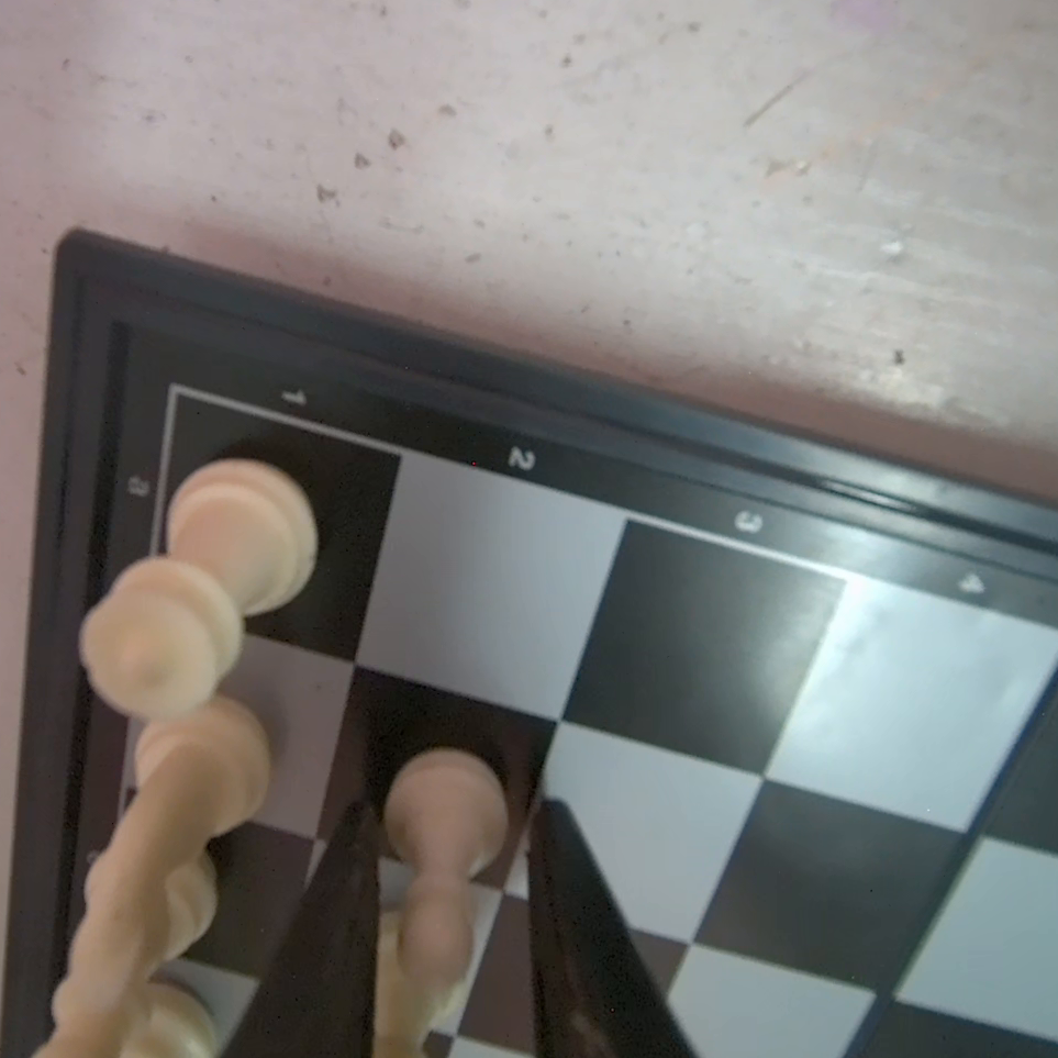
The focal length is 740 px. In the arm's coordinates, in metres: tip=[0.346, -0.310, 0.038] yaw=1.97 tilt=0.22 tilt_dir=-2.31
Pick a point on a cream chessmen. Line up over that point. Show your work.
Cream chessmen: pixel (242, 530)
Where the gripper would land: (439, 861)
Error right in the image ≈ -0.020 m
Error up in the image ≈ 0.044 m
Image right, in the arm's axes = (cos(yaw), sin(yaw)) = (cos(1.97), sin(1.97)) = (-0.389, 0.921)
Image up, in the arm's axes = (-sin(yaw), cos(yaw)) = (-0.921, -0.389)
Move = error right × image right + error up × image up = -0.020 × (-0.389, 0.921) + 0.044 × (-0.921, -0.389) = (-0.033, -0.036) m
New position = tip + move = (0.346, -0.310) + (-0.033, -0.036) = (0.313, -0.346) m
Distance to move = √((-0.033)² + (-0.036)²) = 0.049 m
Lined up to begin with (within 0.02 m)? 0.049 ≥ 0.02, so no
